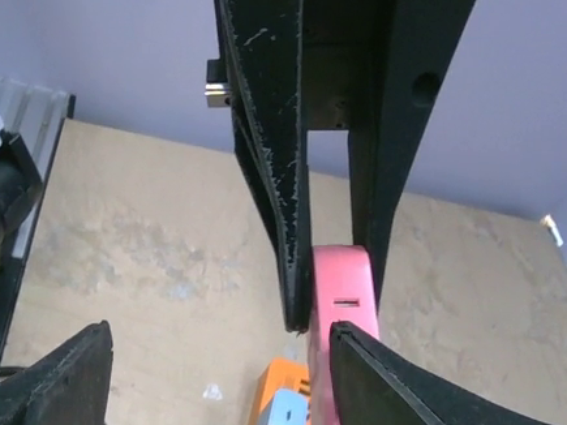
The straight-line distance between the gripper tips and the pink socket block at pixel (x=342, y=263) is 0.045 m.
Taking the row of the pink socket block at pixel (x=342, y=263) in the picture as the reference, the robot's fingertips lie below it.
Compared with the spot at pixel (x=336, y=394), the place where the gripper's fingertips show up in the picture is higher.
